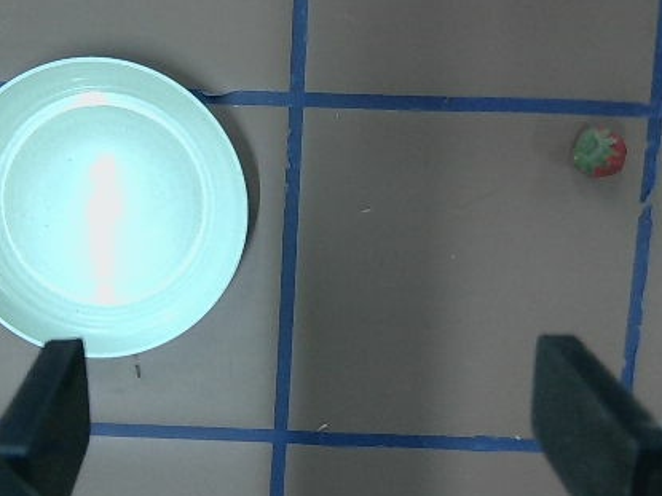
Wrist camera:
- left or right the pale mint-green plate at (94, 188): Left.
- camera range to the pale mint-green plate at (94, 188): 50.0cm.
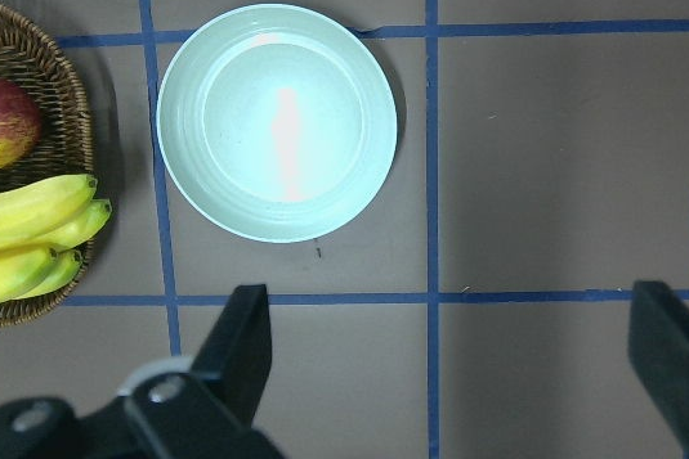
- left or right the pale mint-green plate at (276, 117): Left.
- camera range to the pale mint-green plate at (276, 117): 50.9cm.
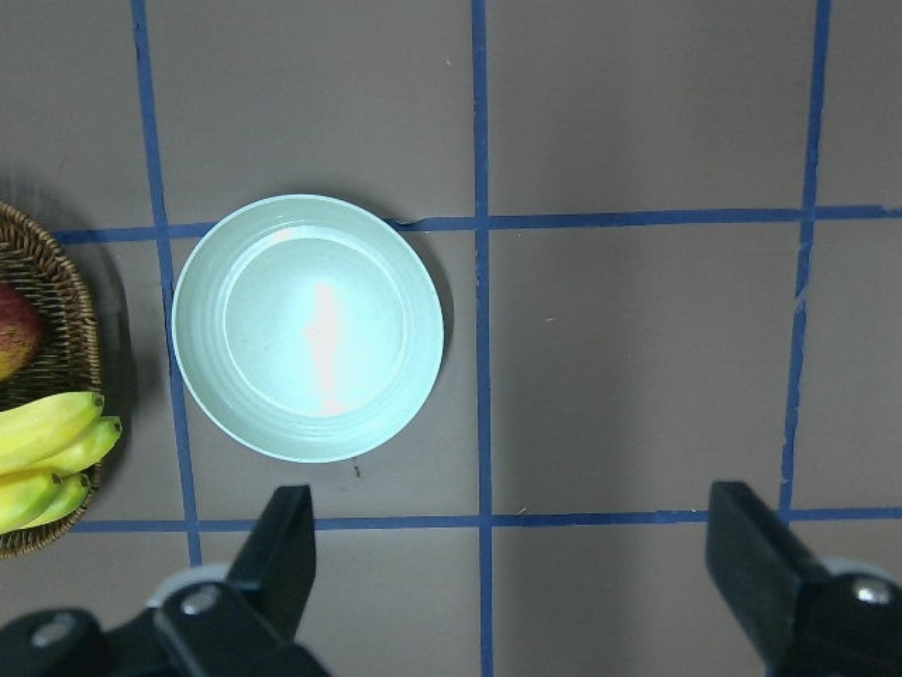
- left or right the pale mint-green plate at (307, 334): Left.
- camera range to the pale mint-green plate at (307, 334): 49.6cm.
